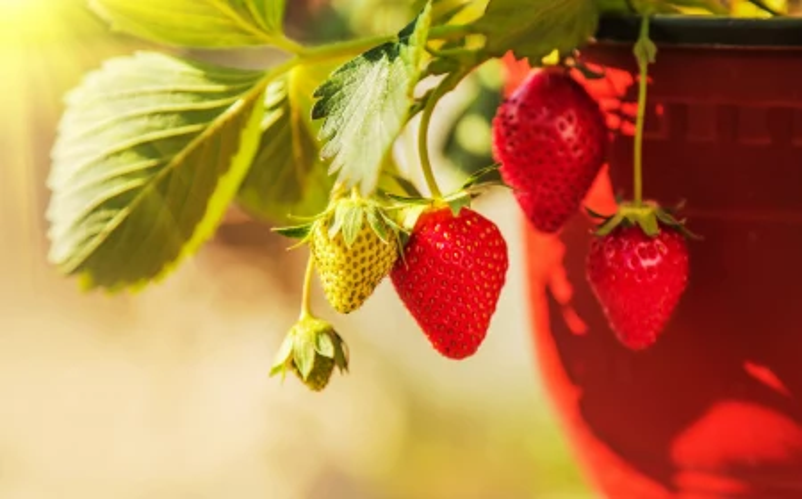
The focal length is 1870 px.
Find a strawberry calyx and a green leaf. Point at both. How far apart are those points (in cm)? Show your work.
Strawberry calyx: pixel (350, 221), depth ≈ 42.5 cm
Green leaf: pixel (148, 164), depth ≈ 47.3 cm
Gap across the image ≈ 5.4 cm
Depth gap = 47.3 - 42.5 = 4.8 cm
Distance = sqrt(gap across the image^2 + depth gap^2) = sqrt(5.4^2 + 4.8^2) = 7.2 cm
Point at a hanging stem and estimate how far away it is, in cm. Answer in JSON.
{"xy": [640, 107], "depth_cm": 45.1}
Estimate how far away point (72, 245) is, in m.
0.472
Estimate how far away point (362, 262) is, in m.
0.425
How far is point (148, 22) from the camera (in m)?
0.472
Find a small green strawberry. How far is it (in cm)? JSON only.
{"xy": [351, 250], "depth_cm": 42.4}
